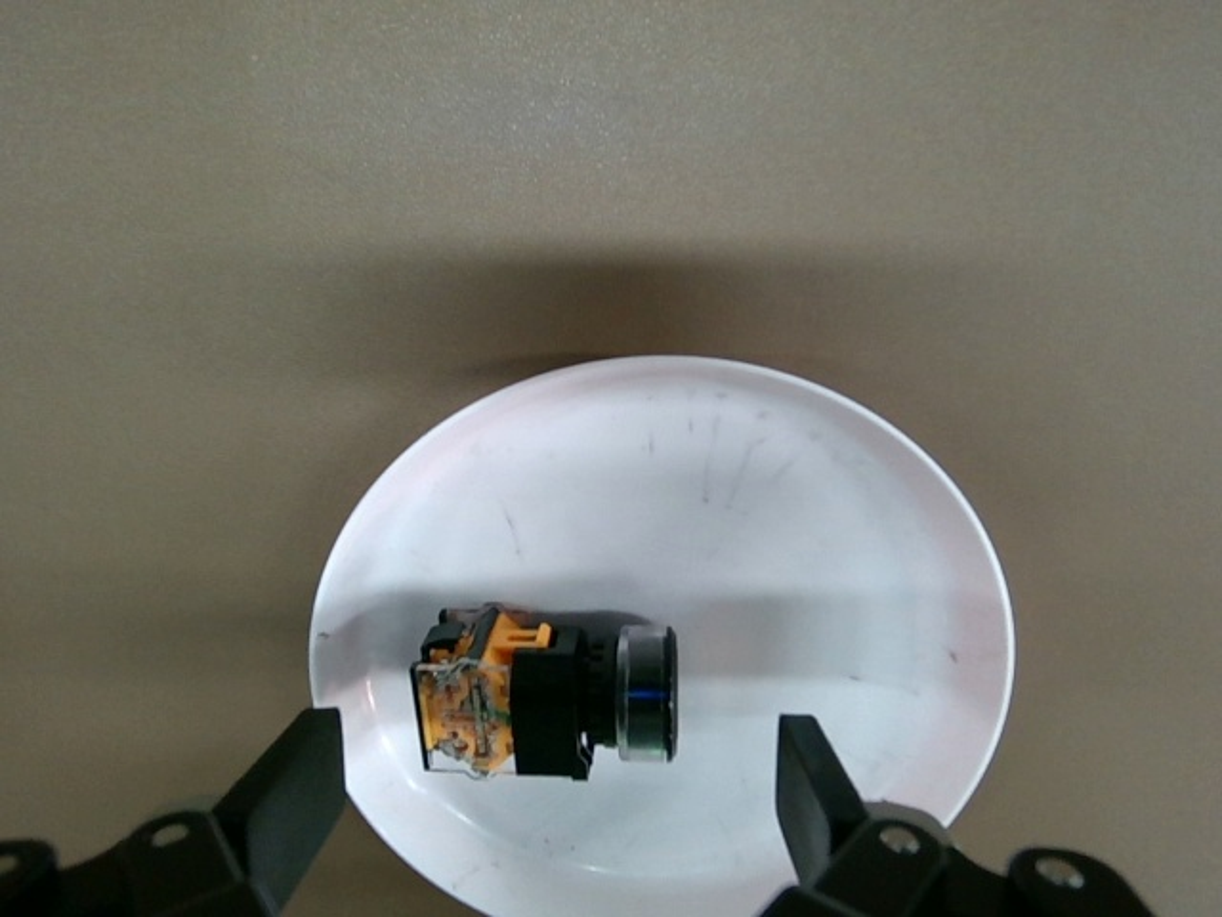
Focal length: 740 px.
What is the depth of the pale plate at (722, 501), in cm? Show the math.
Real size: about 18.5 cm
Edges: (312, 637), (1011, 637)
Apparent size = 1011 - 312 = 699 px
Depth = focal length * real size / apparent size = 740 * 18.5 / 699 = 19.6 cm
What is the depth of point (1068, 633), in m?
0.212
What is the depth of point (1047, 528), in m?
0.202
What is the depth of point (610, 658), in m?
0.192
